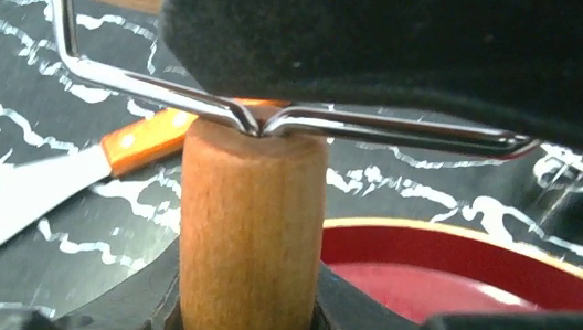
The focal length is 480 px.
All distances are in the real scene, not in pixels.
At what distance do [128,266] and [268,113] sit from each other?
17.9 cm

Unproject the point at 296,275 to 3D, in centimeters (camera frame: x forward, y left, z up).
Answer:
(7.7, -0.1, -1.8)

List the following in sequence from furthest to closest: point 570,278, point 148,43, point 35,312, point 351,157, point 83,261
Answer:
point 148,43
point 351,157
point 83,261
point 570,278
point 35,312

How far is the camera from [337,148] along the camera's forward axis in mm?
266

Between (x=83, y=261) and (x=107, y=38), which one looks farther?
(x=107, y=38)

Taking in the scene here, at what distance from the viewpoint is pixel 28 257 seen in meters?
0.227

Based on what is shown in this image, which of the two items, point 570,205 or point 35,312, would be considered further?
point 570,205

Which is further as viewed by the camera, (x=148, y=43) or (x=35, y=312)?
(x=148, y=43)

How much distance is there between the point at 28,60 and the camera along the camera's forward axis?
0.309m

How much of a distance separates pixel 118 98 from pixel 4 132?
71 mm

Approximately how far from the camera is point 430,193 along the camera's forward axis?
0.821 feet

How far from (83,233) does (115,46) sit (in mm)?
141

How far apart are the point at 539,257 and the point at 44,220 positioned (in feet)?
0.768

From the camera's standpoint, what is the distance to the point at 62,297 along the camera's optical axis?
21.6 cm

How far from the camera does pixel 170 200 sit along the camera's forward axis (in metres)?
0.247

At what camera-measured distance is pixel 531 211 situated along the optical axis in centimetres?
24.4

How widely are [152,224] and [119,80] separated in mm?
174

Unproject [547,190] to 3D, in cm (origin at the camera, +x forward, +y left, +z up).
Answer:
(25.0, -12.8, -1.3)

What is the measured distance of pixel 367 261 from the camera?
218mm

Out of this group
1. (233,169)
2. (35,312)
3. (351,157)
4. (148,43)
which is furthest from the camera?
(148,43)

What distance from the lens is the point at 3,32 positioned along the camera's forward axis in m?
0.326

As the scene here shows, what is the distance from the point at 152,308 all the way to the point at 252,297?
0.056 feet

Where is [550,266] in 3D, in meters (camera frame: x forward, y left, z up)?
(0.203, -0.105, -0.042)
